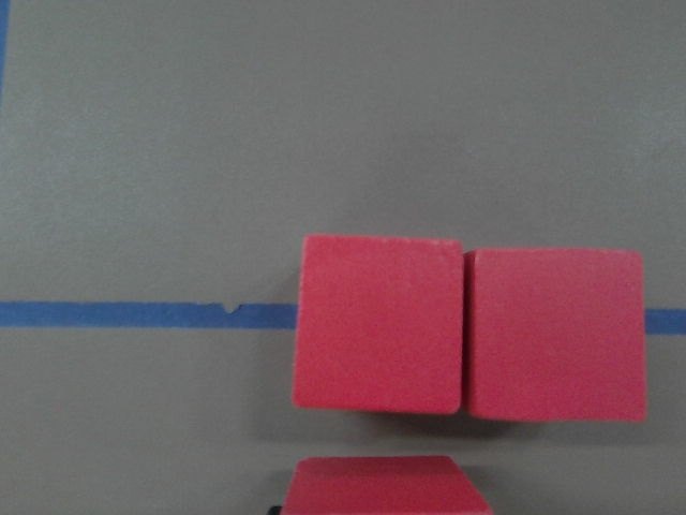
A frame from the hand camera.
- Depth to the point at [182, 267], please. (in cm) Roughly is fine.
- ~20 cm
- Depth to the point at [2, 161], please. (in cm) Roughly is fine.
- ~20 cm
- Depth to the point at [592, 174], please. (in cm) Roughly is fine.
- ~20 cm
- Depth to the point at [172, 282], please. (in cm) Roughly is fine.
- ~20 cm
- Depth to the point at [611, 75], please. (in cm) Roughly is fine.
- ~21 cm
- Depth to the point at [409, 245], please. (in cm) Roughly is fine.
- ~15 cm
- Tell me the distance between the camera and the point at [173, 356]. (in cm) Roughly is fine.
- ~19 cm
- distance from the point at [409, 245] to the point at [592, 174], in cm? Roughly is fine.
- ~10 cm
